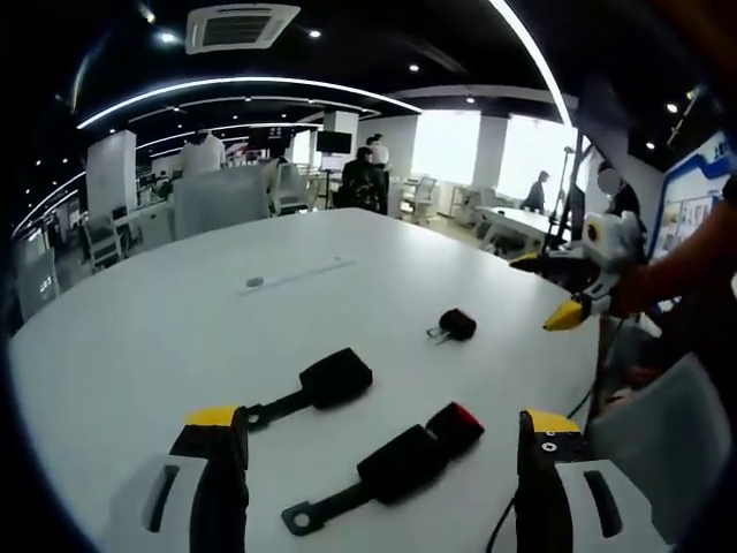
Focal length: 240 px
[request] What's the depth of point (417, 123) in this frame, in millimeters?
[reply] 4516 mm
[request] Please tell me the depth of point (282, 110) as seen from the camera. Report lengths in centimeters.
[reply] 468.3 cm
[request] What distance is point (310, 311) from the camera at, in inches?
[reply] 15.3 in
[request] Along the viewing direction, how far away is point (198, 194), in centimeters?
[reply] 74.5 cm
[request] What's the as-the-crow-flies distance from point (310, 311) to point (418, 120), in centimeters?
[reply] 578.9 cm
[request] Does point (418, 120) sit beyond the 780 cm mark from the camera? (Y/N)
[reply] N
